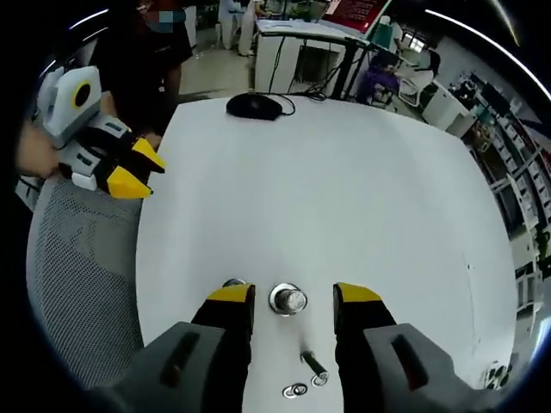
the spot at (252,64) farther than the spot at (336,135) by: 1947 mm
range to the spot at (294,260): 209 mm
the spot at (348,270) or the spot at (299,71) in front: the spot at (348,270)
